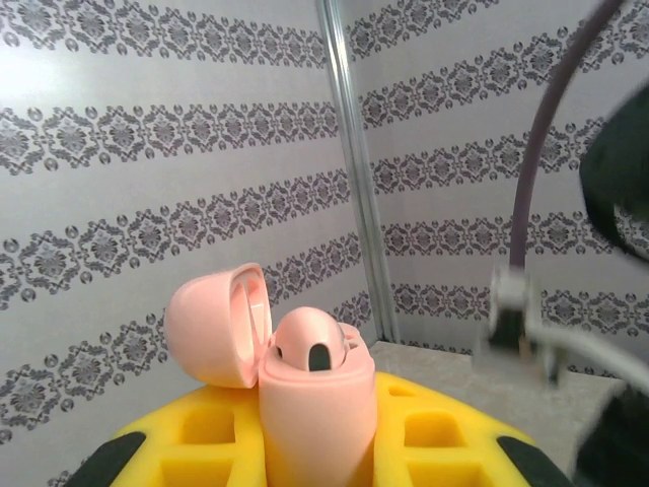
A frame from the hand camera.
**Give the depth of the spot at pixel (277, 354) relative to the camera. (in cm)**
Maybe 7.3 centimetres.

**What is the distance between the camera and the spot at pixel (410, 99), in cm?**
Depth: 73.6 centimetres.

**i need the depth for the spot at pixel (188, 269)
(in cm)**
Roughly 57.1 centimetres.

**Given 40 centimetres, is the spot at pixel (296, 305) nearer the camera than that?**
No

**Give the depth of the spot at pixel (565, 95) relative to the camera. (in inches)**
Somewhere near 22.8 inches.

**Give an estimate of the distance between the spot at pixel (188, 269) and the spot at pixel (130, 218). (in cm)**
I get 10.6 centimetres.

